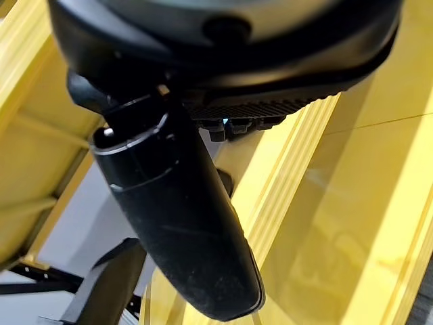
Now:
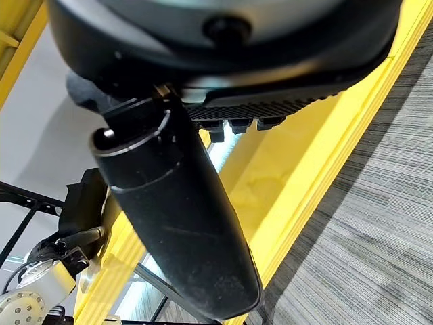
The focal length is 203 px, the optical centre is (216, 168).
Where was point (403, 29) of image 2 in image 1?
out of view
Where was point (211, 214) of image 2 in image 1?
on the gripper
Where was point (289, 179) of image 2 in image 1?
[381, 254]
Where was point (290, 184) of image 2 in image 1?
[385, 261]
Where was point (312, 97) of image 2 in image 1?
on the gripper
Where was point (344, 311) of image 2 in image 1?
out of view
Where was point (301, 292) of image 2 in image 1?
out of view
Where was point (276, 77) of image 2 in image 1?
on the gripper
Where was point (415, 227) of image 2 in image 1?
out of view
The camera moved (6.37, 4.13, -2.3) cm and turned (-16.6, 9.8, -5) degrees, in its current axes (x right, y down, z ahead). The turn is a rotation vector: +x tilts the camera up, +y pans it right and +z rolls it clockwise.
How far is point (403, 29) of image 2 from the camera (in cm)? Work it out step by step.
Same point in image 1: out of view, so can't triangulate
Depth by eye ~ 48.3 cm
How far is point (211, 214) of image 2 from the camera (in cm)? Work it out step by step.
Same point in image 1: it moves with the camera, so can't triangulate
Depth by eye ~ 6.7 cm
